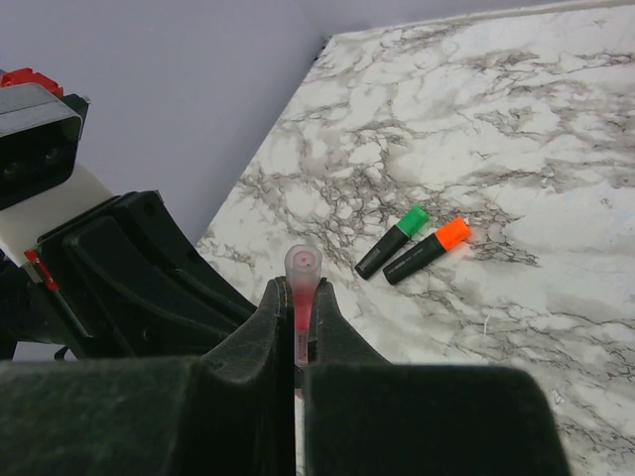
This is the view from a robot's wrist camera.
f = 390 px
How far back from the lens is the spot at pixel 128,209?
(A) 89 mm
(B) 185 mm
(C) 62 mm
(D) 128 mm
(B) 185 mm
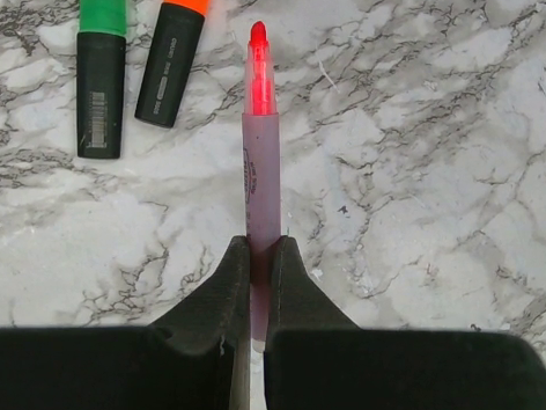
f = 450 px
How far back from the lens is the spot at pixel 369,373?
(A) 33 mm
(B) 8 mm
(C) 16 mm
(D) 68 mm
(A) 33 mm
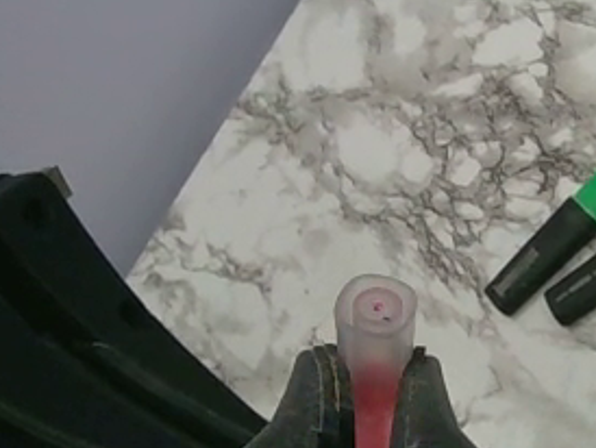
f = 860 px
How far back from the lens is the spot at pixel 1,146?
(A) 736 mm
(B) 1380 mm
(A) 736 mm
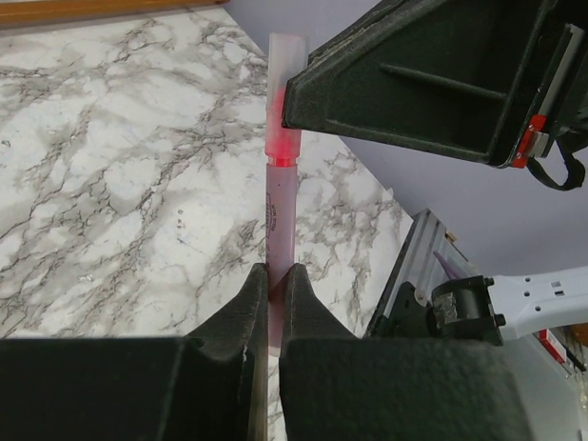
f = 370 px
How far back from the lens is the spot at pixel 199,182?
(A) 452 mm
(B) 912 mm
(A) 452 mm
